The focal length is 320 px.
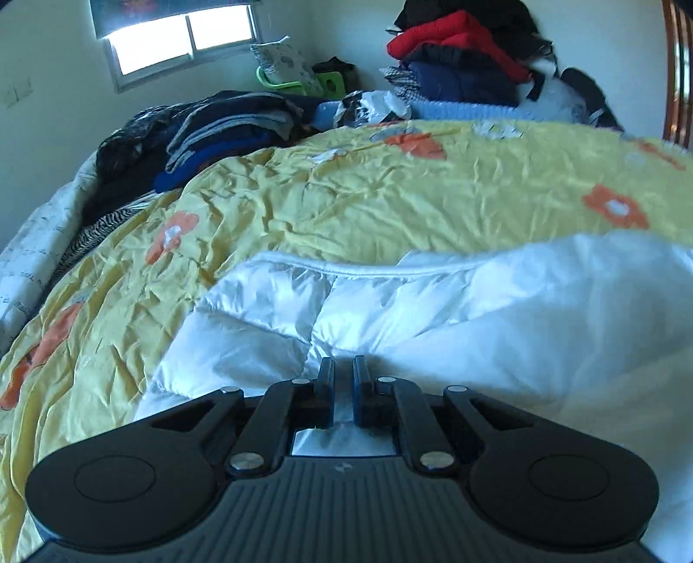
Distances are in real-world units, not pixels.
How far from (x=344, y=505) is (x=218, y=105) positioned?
654 mm

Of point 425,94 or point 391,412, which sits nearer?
point 391,412

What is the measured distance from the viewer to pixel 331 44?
203.7 centimetres

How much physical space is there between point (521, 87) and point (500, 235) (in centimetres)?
148.1

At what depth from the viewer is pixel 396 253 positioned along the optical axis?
0.268 m

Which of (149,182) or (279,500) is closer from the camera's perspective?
(279,500)

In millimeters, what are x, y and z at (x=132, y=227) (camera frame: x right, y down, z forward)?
(-368, -108, 472)

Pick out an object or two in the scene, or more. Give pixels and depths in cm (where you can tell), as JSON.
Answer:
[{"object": "window", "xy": [182, 39]}, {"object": "white garment", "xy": [433, 312]}, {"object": "yellow flowered bedspread", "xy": [346, 203], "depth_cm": 34.5}]

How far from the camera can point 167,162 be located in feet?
1.948

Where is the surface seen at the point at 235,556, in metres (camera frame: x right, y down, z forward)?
(-0.016, 0.040, 0.034)

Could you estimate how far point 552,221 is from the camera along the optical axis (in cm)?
27.5

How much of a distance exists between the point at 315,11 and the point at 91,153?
6.553 feet

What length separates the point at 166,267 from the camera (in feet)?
1.031

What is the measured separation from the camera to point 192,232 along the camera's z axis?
352 millimetres

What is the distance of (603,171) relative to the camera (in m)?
0.345

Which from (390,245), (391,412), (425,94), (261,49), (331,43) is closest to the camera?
(391,412)

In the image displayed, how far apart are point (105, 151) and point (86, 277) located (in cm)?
44.7

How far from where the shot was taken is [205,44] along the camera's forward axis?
1.507 metres
